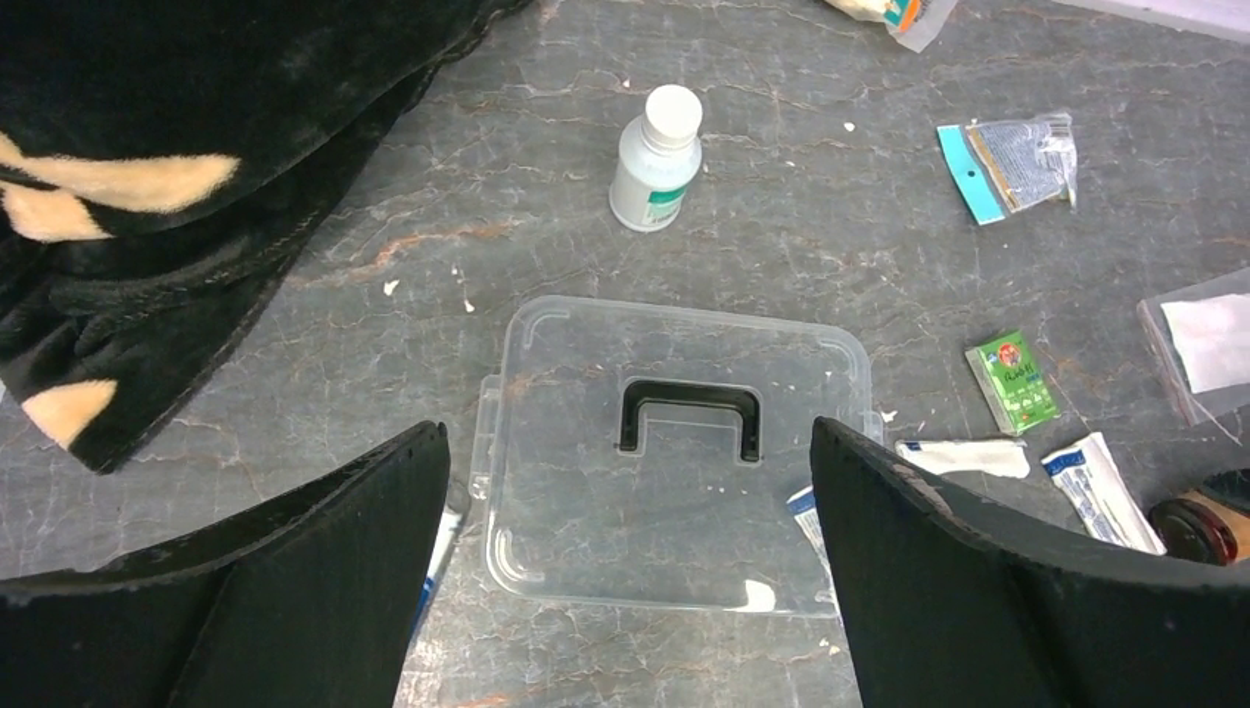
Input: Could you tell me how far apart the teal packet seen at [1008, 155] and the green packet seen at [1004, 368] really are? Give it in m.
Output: 0.155 m
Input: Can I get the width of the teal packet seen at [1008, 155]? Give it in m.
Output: 0.088 m
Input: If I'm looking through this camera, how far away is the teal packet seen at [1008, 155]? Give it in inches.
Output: 17.3 in
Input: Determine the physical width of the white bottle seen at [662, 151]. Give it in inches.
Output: 1.7 in
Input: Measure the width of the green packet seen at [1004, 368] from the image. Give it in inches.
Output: 1.4 in
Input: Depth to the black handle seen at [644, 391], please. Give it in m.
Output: 0.357 m
